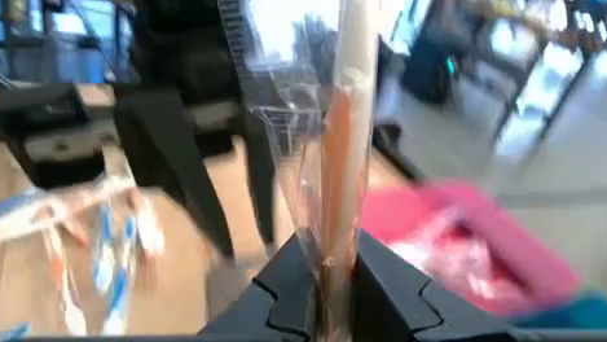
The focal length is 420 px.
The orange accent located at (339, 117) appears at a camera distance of eight centimetres.
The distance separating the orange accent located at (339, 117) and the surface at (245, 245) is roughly forty centimetres.
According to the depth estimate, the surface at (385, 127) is seventy-seven centimetres from the camera.
